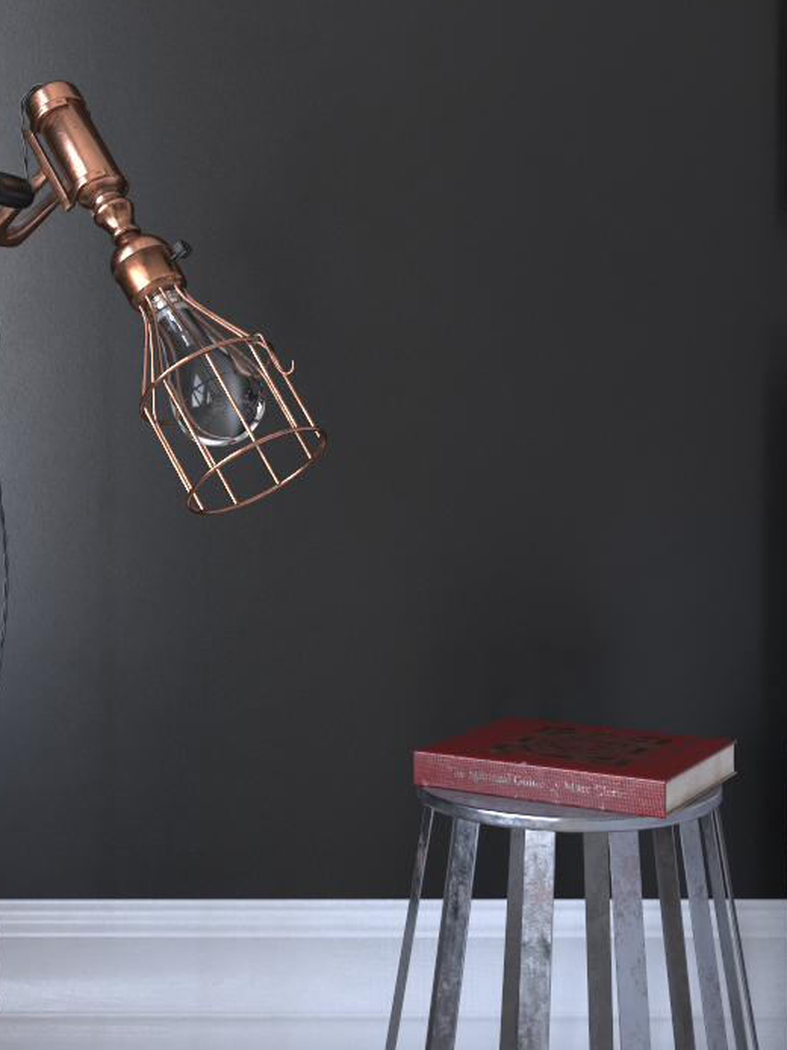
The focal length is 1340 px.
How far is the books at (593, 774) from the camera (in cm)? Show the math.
Opposite edges: (416, 749), (722, 782)
Actual size ≈ 40.8 cm
Apparent size = √((722 − 416)² + (782 − 749)²) = 308 px
Distance = focal length × actual size / apparent size = 1340 × 40.8 / 308 = 177.5 cm
